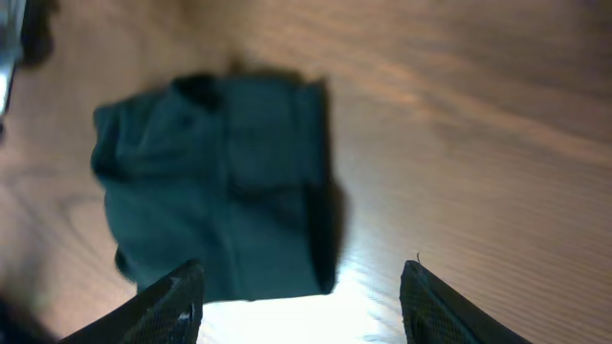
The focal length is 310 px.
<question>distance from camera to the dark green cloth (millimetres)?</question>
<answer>The camera is 250 millimetres from the dark green cloth.</answer>
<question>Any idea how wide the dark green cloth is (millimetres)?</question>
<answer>It measures about 189 millimetres.</answer>
